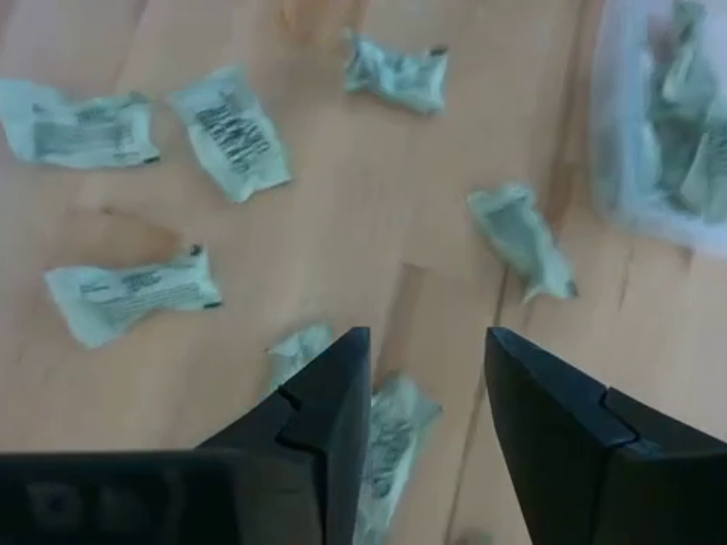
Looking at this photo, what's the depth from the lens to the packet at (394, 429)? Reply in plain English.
The camera sees the packet at (394, 429) at a depth of 18.8 centimeters.

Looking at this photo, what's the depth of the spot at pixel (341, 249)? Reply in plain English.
The camera sees the spot at pixel (341, 249) at a depth of 20.3 centimeters.

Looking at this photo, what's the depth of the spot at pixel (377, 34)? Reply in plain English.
The camera sees the spot at pixel (377, 34) at a depth of 21.6 centimeters.

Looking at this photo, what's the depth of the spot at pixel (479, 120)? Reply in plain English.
The camera sees the spot at pixel (479, 120) at a depth of 21.5 centimeters.

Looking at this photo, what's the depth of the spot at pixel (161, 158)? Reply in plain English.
The camera sees the spot at pixel (161, 158) at a depth of 20.0 centimeters.

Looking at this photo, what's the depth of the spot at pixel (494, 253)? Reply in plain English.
The camera sees the spot at pixel (494, 253) at a depth of 20.9 centimeters.

